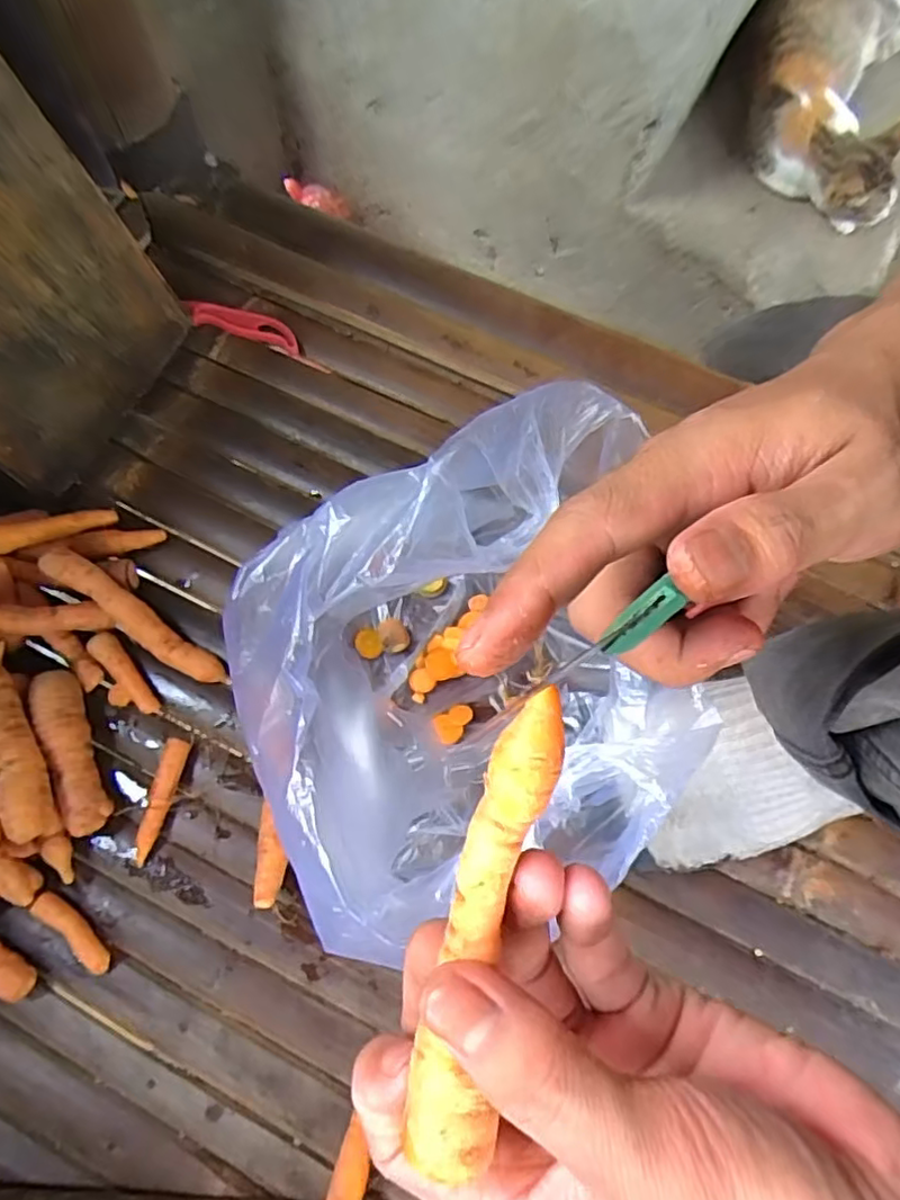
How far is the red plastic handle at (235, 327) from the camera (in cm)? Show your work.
Opposite edges: (184, 304), (298, 343)
Actual size ≈ 8.3 cm
Size in the image = √((298 − 184)² + (343 − 304)²) = 120 px
Focal length ≈ 690 px
Distance from the camera = focal length × actual size ÷ size in the image = 690 × 8.3 ÷ 120 = 47.7 cm
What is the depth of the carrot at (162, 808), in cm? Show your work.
Opposite edges: (181, 738), (137, 867)
Actual size ≈ 7.5 cm
Size in the image = √((181 − 137)² + (867 − 738)²) = 136 px
Distance from the camera = focal length × actual size ÷ size in the image = 690 × 7.5 ÷ 136 = 38.1 cm
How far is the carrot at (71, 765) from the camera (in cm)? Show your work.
Opposite edges: (45, 671), (90, 836)
Actual size ≈ 9.4 cm
Size in the image = √((90 − 45)² + (836 − 671)²) = 171 px
Distance from the camera = focal length × actual size ÷ size in the image = 690 × 9.4 ÷ 171 = 37.9 cm
